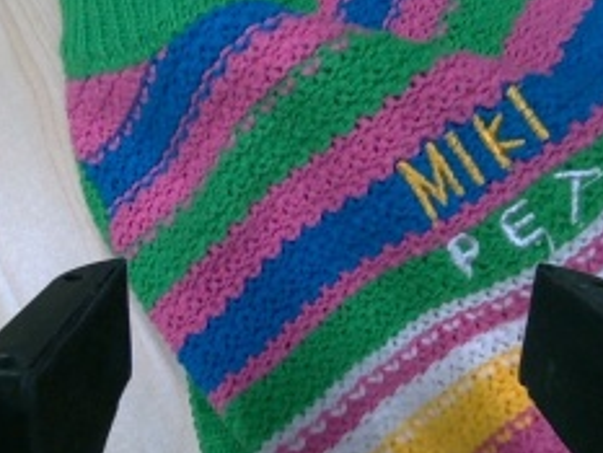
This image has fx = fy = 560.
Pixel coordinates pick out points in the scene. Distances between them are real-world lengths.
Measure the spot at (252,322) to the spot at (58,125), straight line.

The straight-line distance between the spot at (252,322) and the spot at (58,125) is 3.5 inches.

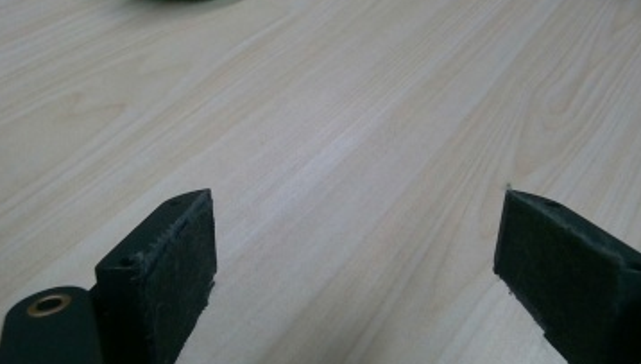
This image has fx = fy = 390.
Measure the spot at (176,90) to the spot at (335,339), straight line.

The straight-line distance between the spot at (176,90) and the spot at (335,339) is 5.6 inches.

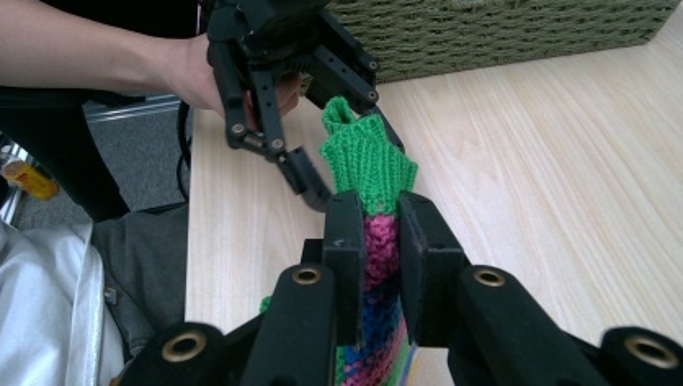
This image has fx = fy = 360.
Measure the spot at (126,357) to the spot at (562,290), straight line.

The straight-line distance between the spot at (126,357) and the spot at (562,290) is 14.5 inches.

